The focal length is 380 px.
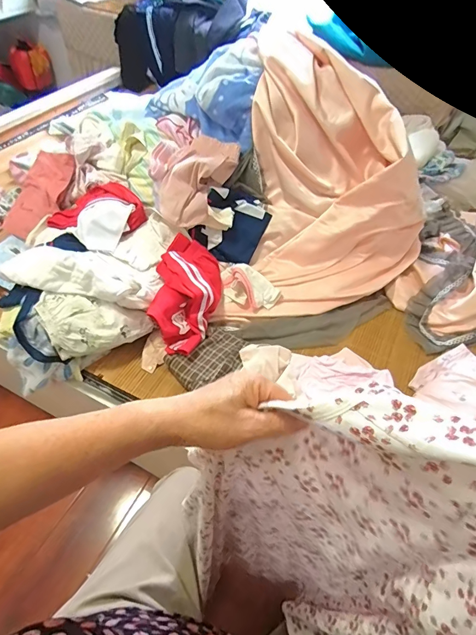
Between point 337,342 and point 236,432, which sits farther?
point 337,342

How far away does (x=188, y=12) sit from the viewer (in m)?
1.536

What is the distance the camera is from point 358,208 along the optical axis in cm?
91.5

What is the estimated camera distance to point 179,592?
51.4 centimetres

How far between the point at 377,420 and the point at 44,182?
3.169 feet

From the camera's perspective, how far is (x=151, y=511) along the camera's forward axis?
617mm

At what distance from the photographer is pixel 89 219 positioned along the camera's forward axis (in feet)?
2.811

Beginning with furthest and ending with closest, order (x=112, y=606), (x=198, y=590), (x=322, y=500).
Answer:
1. (x=198, y=590)
2. (x=112, y=606)
3. (x=322, y=500)

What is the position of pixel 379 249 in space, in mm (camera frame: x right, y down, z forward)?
(370, -177, 995)

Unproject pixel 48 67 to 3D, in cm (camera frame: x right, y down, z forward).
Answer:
(-92.9, -122.7, 186.3)

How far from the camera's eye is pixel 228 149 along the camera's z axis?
90.6cm

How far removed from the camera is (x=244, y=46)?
0.917 metres

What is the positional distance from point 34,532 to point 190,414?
3.073 ft

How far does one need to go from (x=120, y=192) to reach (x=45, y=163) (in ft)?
0.782

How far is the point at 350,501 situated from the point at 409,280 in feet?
2.670

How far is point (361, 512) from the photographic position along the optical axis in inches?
12.55

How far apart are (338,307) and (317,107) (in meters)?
0.464

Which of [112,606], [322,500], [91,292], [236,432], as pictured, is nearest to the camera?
[236,432]

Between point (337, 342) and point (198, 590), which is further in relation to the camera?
point (337, 342)

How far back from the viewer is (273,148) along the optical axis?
2.968 ft

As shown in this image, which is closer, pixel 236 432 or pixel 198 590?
pixel 236 432

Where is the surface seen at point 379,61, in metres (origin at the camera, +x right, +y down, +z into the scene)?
(0.506, -0.917, 1.360)

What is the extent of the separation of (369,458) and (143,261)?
2.310 feet
